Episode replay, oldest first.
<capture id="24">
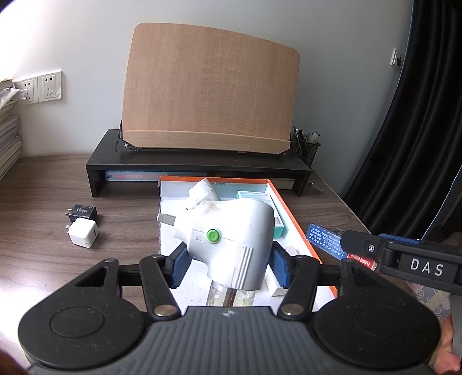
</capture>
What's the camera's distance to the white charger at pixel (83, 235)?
10.7 inches

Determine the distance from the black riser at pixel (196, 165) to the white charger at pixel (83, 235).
9.4 inches

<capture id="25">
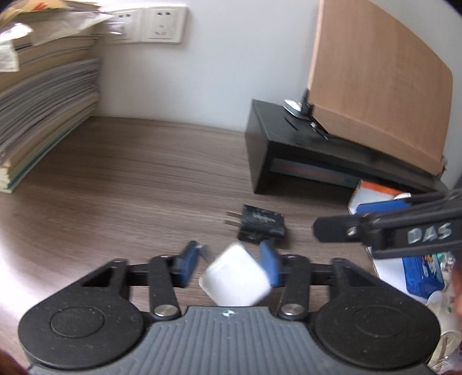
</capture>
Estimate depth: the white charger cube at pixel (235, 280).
4.6 inches

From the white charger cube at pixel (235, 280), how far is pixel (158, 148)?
10.4 inches

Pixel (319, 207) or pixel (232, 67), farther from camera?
Pixel (232, 67)

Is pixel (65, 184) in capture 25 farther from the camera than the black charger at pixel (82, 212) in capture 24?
No

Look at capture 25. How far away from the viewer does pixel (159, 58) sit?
13.3 inches

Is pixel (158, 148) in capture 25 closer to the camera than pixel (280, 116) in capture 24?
Yes

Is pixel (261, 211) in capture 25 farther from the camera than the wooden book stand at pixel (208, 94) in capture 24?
No

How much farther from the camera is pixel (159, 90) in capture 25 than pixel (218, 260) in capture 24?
10.3 inches

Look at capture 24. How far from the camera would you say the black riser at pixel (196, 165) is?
15.8 inches

